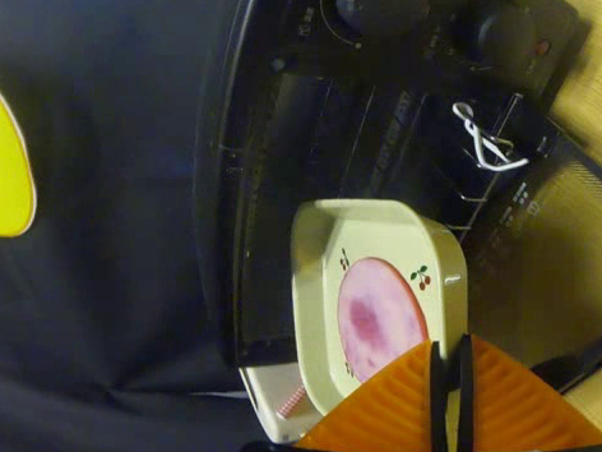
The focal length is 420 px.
Judging from the image, how far is the surface at [601, 218] from the surface at [577, 157] (centimeters)? No need to be exact.
The distance is about 4 cm.

dist the surface at [213, 225] to the surface at [454, 326] (centimeters)? No need to be exact.
Straight line: 13 cm.

As seen in the photo, which lies farther from the camera: the surface at [601, 218] or the surface at [537, 273]?
Probably the surface at [537, 273].

Guess how far the surface at [454, 326] is from the lens. (in centimeters) No need to be exact.
13 cm, roughly.

closest to cam between the surface at [167, 400] and the surface at [213, 225]?
The surface at [213, 225] sits closer.

How far does the surface at [577, 157] lie from the point of view of this shot (centimeters)? No need to be exact.
Approximately 16 cm.

depth of the surface at [277, 33]
(in centimeters) No need to be exact.
Roughly 14 cm.

